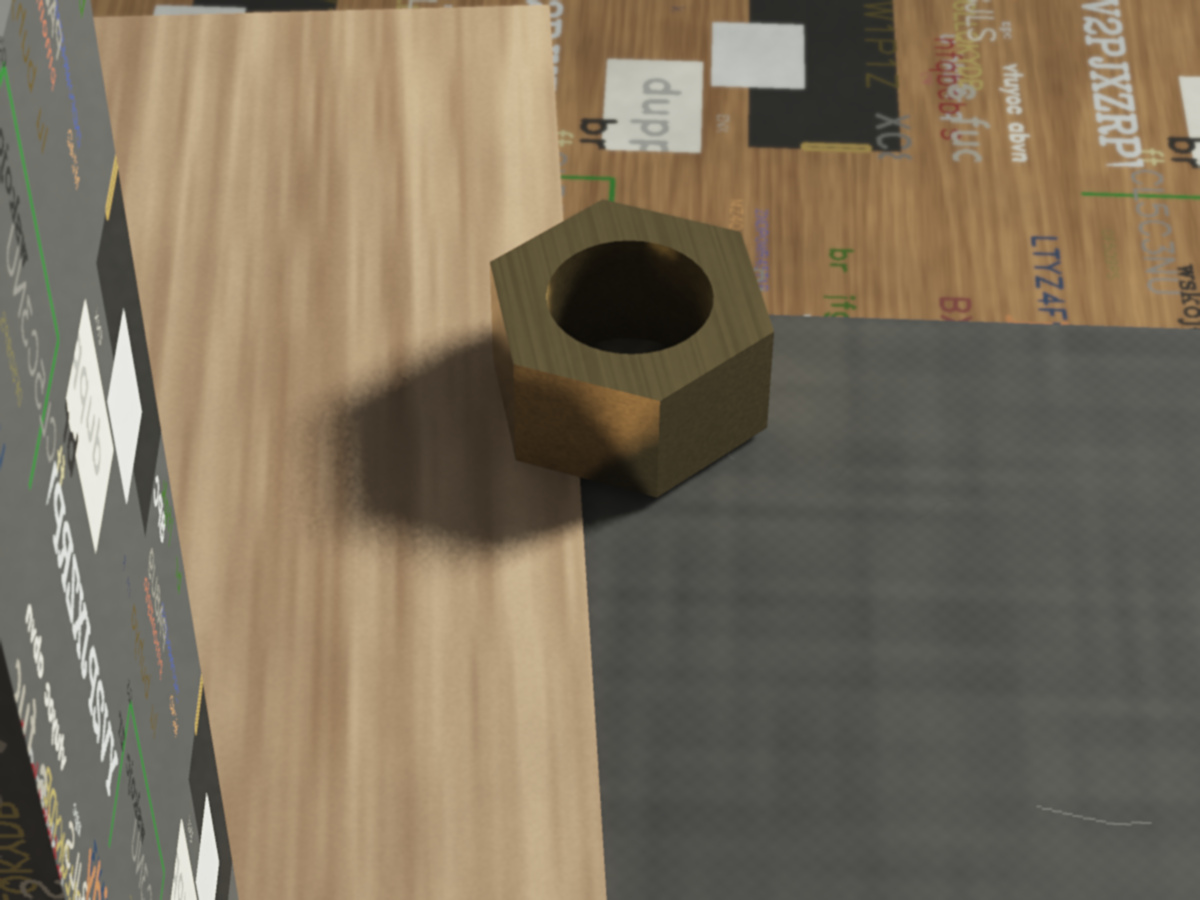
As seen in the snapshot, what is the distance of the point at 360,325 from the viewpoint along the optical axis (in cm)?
41.3

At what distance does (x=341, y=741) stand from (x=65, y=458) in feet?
0.477

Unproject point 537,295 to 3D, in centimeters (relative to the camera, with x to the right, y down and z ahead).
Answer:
(-0.9, -2.3, 38.8)

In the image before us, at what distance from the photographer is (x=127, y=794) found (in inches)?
9.68

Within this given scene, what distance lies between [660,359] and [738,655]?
0.145 ft

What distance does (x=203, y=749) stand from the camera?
0.296m

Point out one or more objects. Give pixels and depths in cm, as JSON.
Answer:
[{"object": "nut", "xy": [633, 296], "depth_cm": 40.5}]

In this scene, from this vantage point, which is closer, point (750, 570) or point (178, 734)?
point (178, 734)

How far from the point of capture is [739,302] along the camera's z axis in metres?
0.387

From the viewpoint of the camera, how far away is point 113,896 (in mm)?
238

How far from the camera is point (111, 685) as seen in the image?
0.238m

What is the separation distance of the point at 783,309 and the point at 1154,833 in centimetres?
97.3

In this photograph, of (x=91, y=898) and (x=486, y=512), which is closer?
(x=91, y=898)

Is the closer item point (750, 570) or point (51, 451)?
point (51, 451)

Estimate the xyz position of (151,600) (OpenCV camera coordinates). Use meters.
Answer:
(-0.044, 0.015, 0.260)

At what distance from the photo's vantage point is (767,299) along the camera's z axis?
1.318m

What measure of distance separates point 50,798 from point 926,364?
0.737 ft

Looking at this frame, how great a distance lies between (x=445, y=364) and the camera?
16.02 inches
